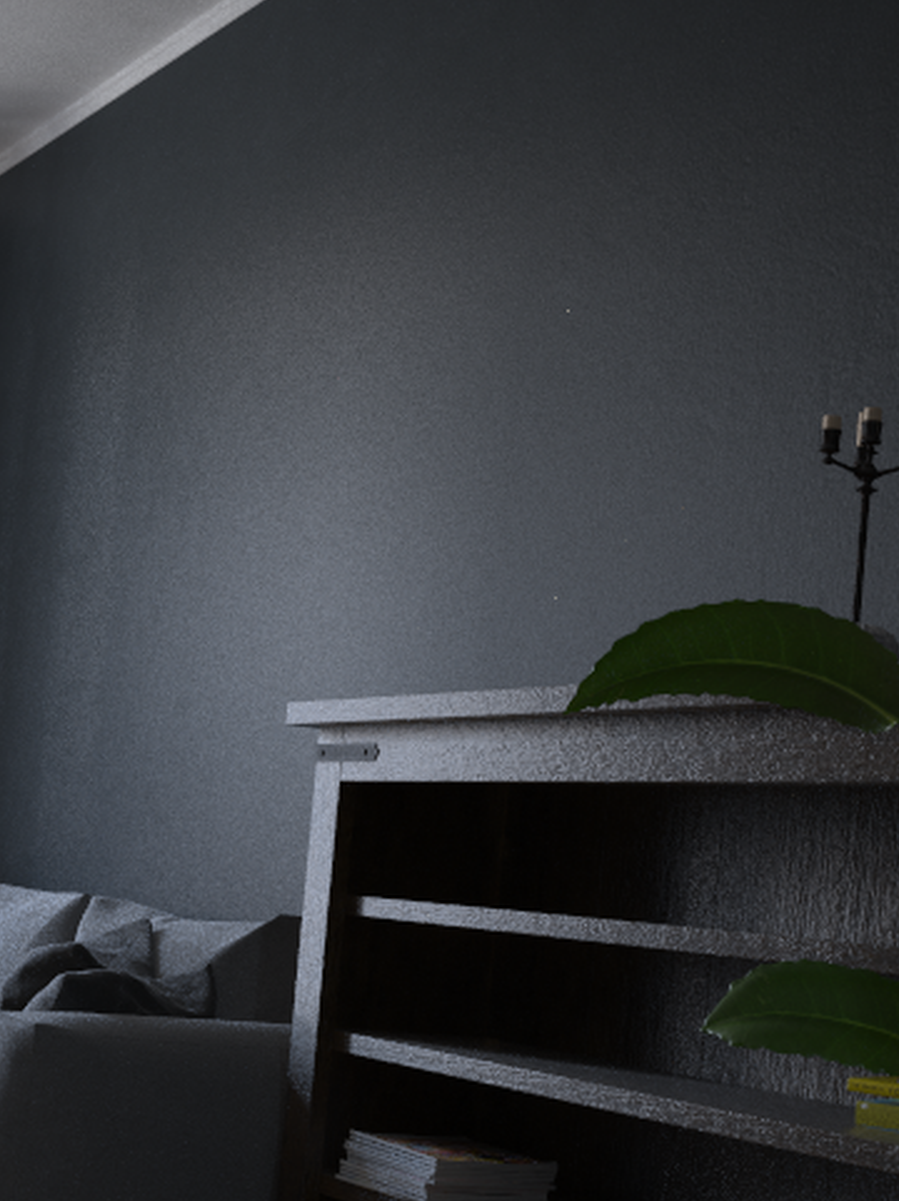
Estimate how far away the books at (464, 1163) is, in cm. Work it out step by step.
Opposite edges: (346, 1158), (556, 1166)
Real size ~ 34.2 cm
Size in pixels = sqrt((556 - 346)**2 + (1166 - 1158)**2) = 210 px
Focal length ~ 2210 px
Distance from the camera = focal length * real size / size in pixels = 2210 * 34.2 / 210 = 359.9 cm
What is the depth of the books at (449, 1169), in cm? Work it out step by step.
Opposite edges: (348, 1160), (555, 1171)
Real size ~ 33.9 cm
Size in pixels = sqrt((555 - 348)**2 + (1171 - 1160)**2) = 207 px
Distance from the camera = focal length * real size / size in pixels = 2210 * 33.9 / 207 = 361.9 cm
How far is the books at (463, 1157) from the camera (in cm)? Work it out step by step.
Opposite edges: (345, 1153), (555, 1170)
Real size ~ 34.3 cm
Size in pixels = sqrt((555 - 345)**2 + (1170 - 1153)**2) = 211 px
Distance from the camera = focal length * real size / size in pixels = 2210 * 34.3 / 211 = 359.3 cm
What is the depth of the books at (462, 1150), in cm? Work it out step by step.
Opposite edges: (346, 1147), (554, 1163)
Real size ~ 33.9 cm
Size in pixels = sqrt((554 - 346)**2 + (1163 - 1147)**2) = 209 px
Distance from the camera = focal length * real size / size in pixels = 2210 * 33.9 / 209 = 358.5 cm
